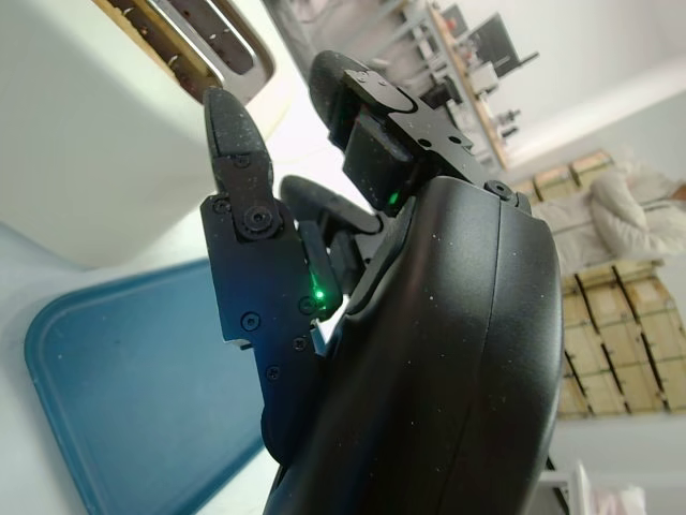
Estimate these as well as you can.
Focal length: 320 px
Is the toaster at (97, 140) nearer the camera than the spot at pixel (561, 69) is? Yes
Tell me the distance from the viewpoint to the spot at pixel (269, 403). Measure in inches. Maybe 2.6 inches.
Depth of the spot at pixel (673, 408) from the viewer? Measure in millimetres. It's roughly 2142 millimetres from the lens.
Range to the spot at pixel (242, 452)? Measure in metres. Estimated at 0.249 metres.
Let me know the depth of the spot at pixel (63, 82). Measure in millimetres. Depth: 116 millimetres.
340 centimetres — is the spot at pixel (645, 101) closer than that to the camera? Yes
